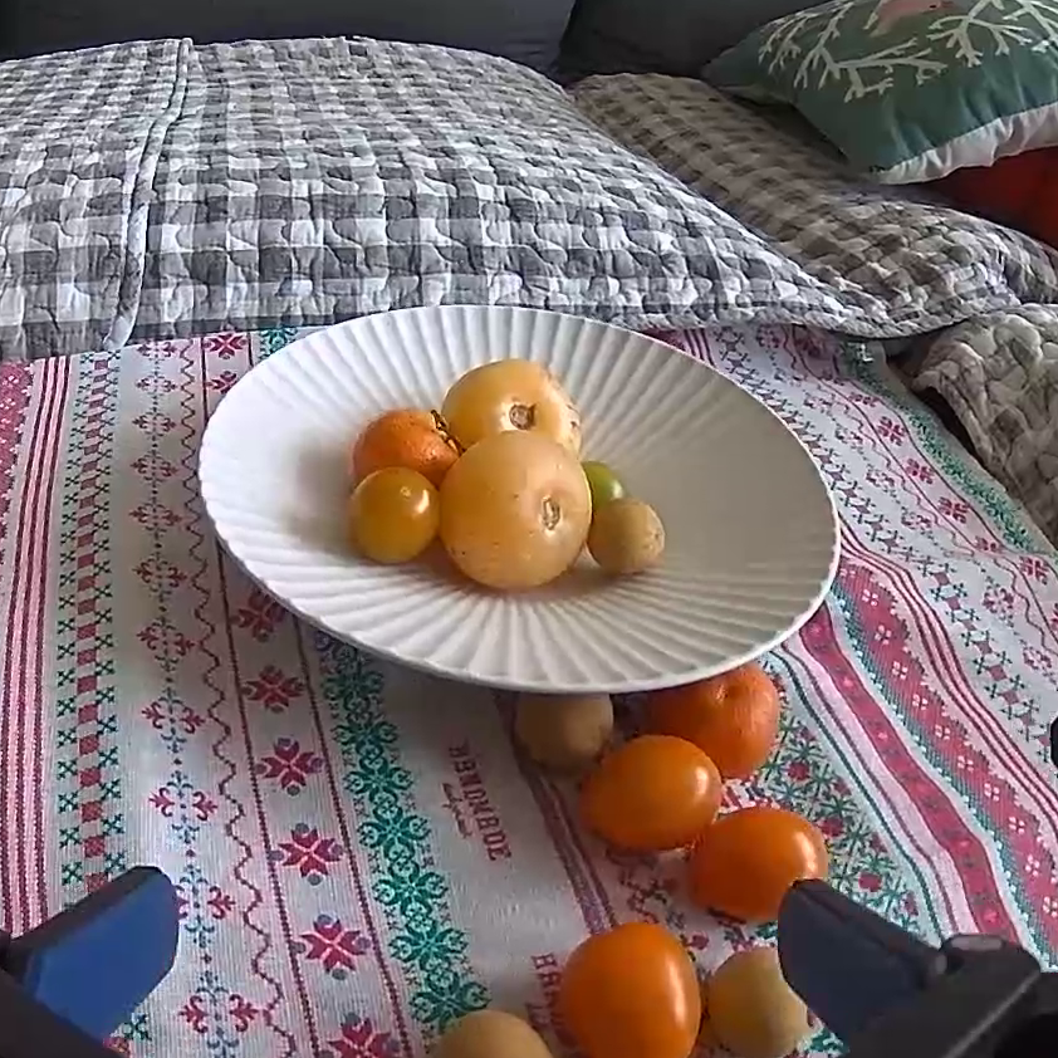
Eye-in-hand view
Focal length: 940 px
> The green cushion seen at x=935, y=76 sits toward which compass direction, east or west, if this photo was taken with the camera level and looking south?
West
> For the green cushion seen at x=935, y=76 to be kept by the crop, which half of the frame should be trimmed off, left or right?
Left
